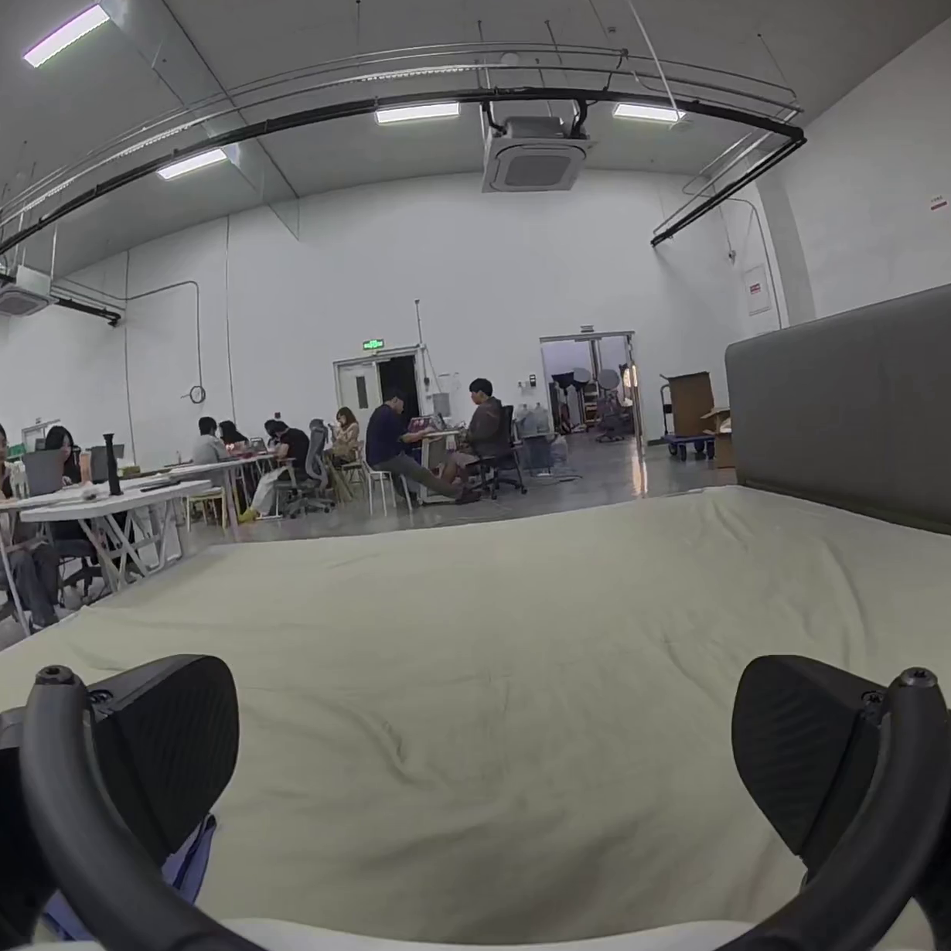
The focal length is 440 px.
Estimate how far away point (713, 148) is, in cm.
597.0
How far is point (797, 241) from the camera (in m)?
6.038
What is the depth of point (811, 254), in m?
5.854
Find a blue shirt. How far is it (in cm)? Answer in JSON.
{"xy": [384, 431], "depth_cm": 414.2}
